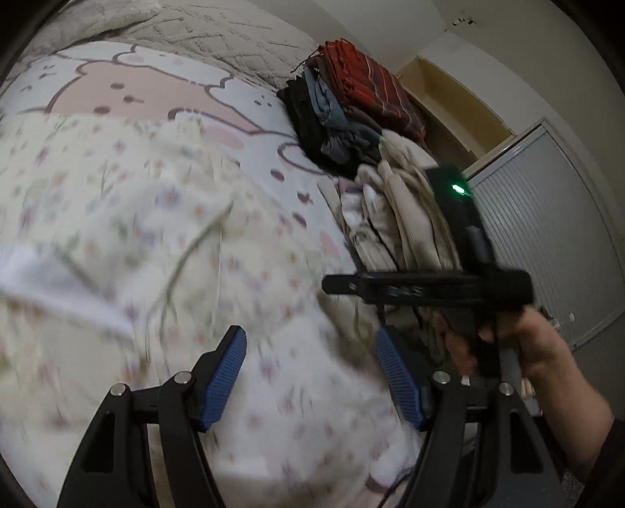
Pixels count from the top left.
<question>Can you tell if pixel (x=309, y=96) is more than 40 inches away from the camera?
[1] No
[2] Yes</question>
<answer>[1] No</answer>
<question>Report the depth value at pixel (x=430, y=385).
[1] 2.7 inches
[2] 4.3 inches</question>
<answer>[1] 2.7 inches</answer>
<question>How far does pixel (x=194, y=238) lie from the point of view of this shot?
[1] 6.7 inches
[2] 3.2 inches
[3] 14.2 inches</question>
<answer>[1] 6.7 inches</answer>
